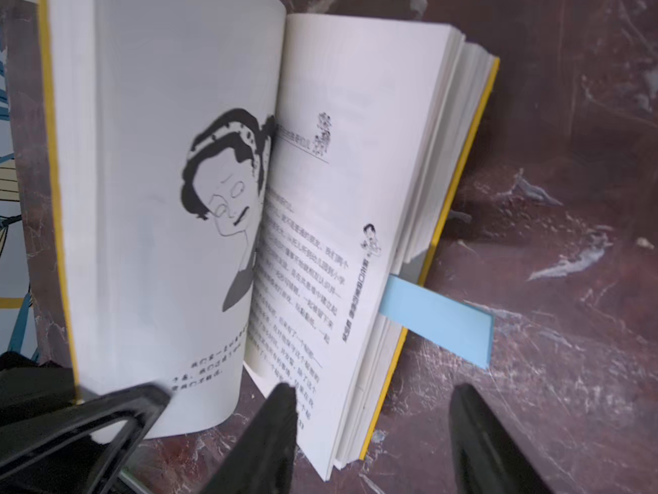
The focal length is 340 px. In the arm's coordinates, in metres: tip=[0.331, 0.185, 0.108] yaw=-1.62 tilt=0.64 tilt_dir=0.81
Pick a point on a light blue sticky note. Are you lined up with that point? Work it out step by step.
Light blue sticky note: pixel (437, 320)
Spot straight below the gripper: (436, 330)
Gap right in the image ≈ 0.000 m
Gap up in the image ≈ 0.004 m
Image right, in the arm's axes = (cos(yaw), sin(yaw)) = (cos(-1.62), sin(-1.62)) = (-0.049, -0.999)
Image up, in the arm's axes = (-sin(yaw), cos(yaw)) = (0.999, -0.049)
Move = gap right × image right + gap up × image up = 0.000 × (-0.049, -0.999) + 0.004 × (0.999, -0.049) = (0.004, 0.000) m
Target = tip + move = (0.331, 0.185) + (0.004, 0.000) = (0.335, 0.185) m
Length of the move = √(0.004² + 0.000²) = 0.004 m
Lined up (within 0.02 m)? 0.004 < 0.02, so yes
